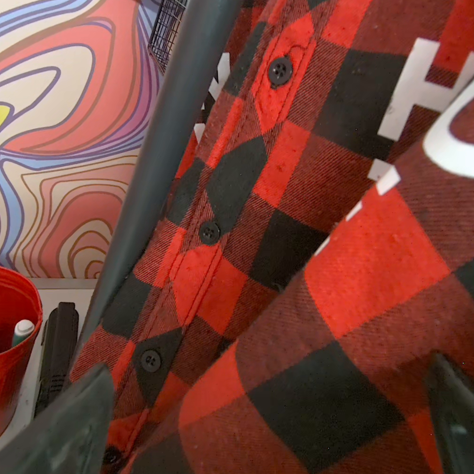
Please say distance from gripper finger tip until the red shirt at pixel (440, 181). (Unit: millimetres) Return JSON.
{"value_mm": 77}
